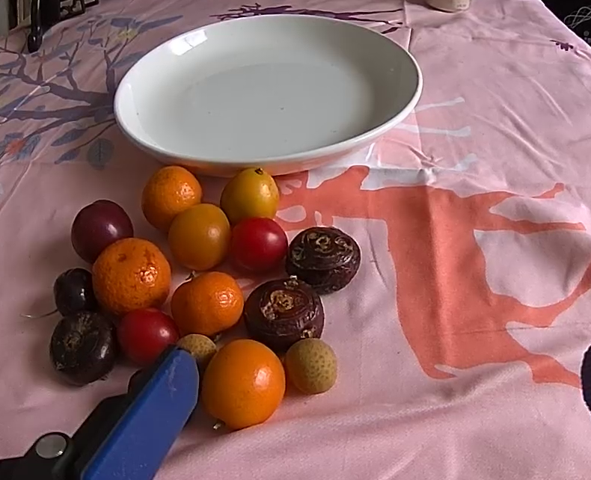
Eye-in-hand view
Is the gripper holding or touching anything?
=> Not clearly; its tip is by the fruit
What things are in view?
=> An empty white plate, orange, yellow, red, dark purple and brown fruits, a pink printed tablecloth, and a blue and black gripper.
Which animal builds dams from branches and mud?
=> The beaver
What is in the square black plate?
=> The plate is round and white, and it's empty
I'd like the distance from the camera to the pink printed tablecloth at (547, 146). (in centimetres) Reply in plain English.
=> Roughly 32.6 centimeters from the viewpoint.
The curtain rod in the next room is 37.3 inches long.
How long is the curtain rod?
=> 37.3 inches
